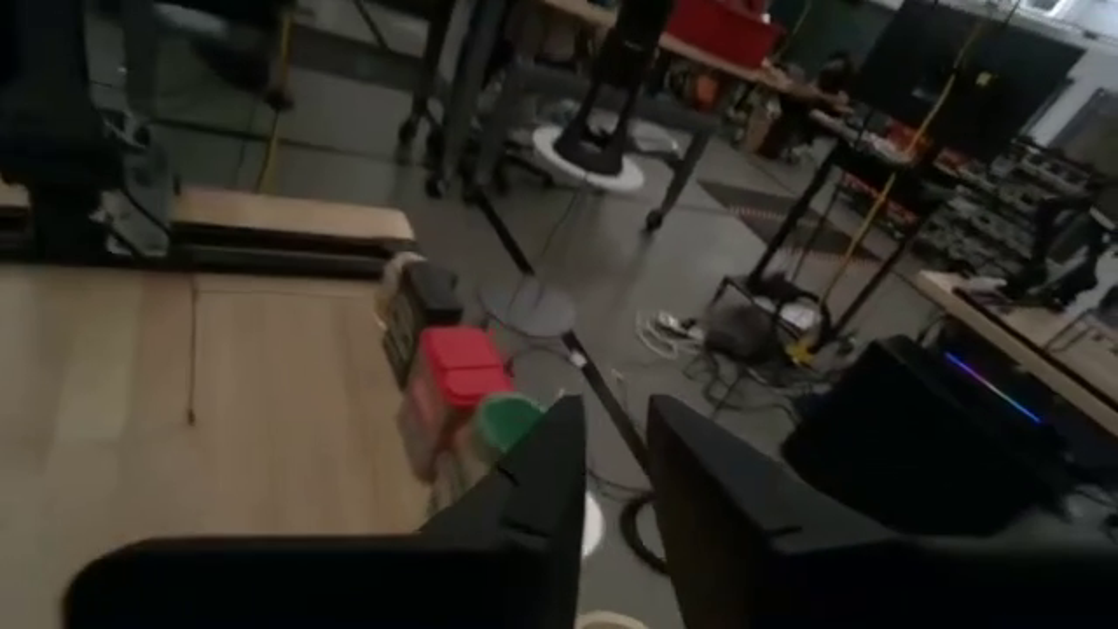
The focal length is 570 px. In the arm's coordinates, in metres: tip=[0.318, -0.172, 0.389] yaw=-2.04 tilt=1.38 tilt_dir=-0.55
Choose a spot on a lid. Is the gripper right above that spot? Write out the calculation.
Lid: pixel (456, 346)
Going straight down, the gripper lands: below the picture
Offset right in the picture ≈ -0.023 m
Offset up in the picture ≈ 0.211 m
Picture right, in the arm's axes = (cos(yaw), sin(yaw)) = (cos(-2.04), sin(-2.04)) = (-0.452, -0.892)
Picture up, in the arm's axes = (-sin(yaw), cos(yaw)) = (0.892, -0.452)
Move = offset right * picture right + offset up * picture up = -0.023 * (-0.452, -0.892) + 0.211 * (0.892, -0.452) = (0.199, -0.075) m
New position = tip + move = (0.318, -0.172) + (0.199, -0.075) = (0.517, -0.247) m
Length of the move = sqrt(0.199^2 + (-0.075)^2) = 0.213 m
Lined up (within 0.02 m)? 0.213 >= 0.02, so no
